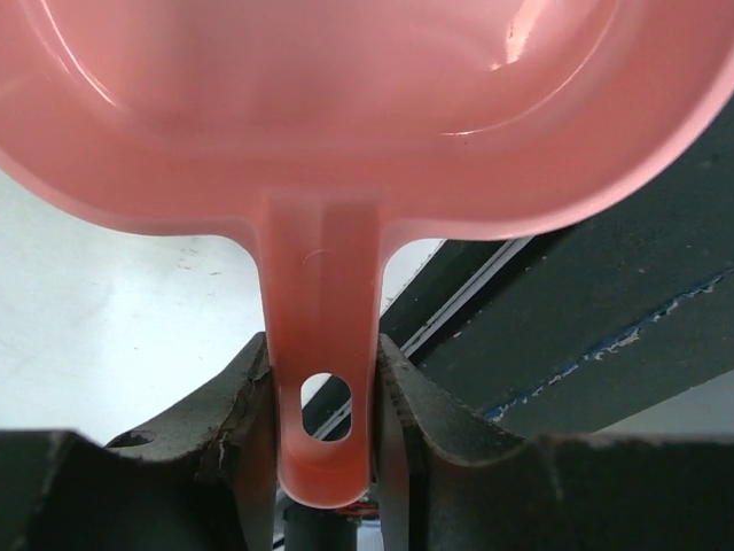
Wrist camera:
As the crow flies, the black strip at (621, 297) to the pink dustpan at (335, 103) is 14.5 centimeters.
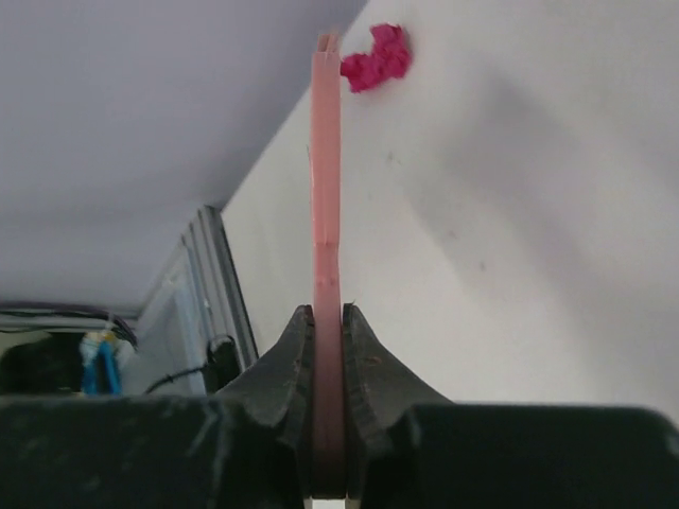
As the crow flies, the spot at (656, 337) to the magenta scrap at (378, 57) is 29.1 centimeters.
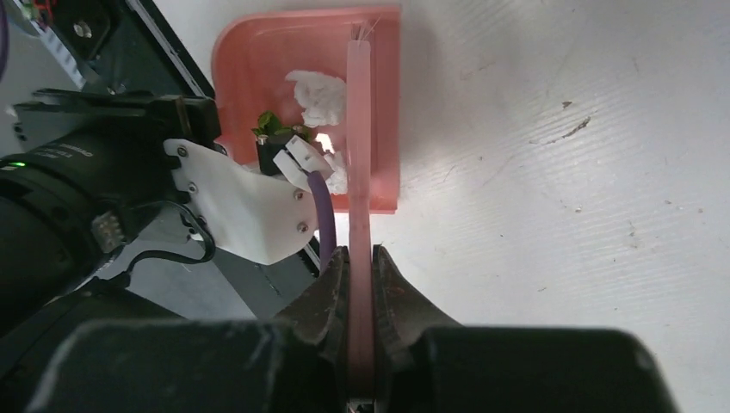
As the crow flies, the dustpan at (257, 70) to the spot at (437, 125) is 13.8 centimeters.
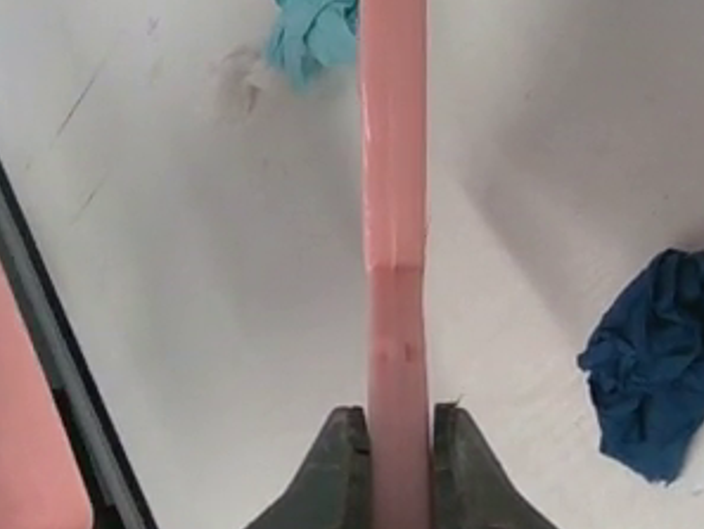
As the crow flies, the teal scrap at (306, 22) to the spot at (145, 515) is 22.2 centimeters.
